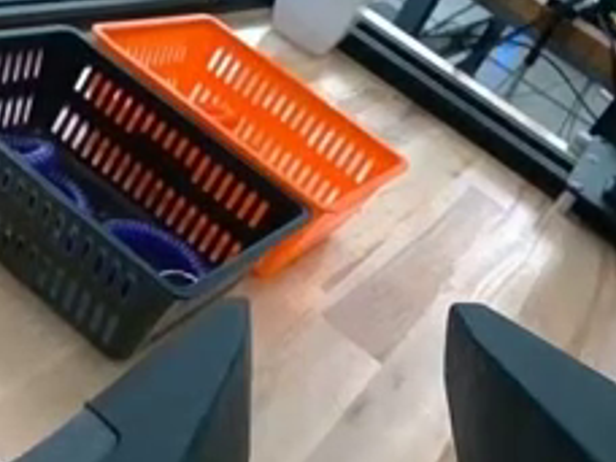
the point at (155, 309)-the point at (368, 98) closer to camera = the point at (155, 309)
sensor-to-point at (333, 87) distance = 0.711 metres
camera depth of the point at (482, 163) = 0.733 metres
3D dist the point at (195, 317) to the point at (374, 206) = 0.214 metres
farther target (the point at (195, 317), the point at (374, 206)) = the point at (374, 206)
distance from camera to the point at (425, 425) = 0.400 metres
